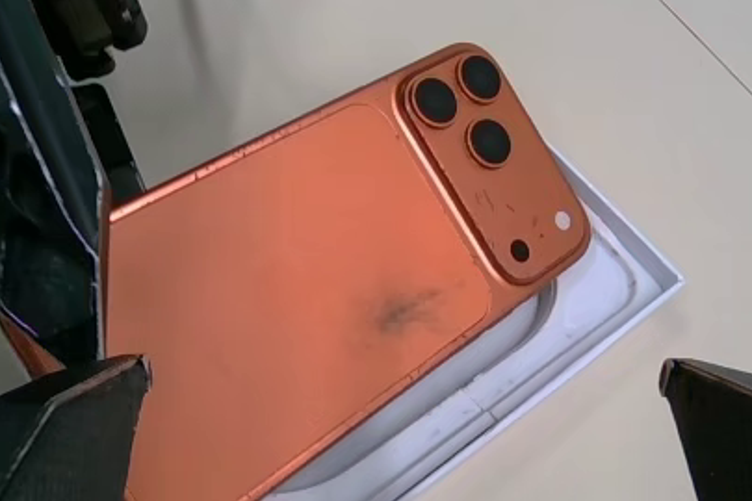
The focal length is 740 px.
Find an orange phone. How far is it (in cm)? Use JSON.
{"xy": [301, 275], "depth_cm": 18.8}
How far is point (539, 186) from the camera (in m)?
0.220
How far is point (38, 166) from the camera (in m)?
0.100
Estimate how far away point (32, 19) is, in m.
0.104
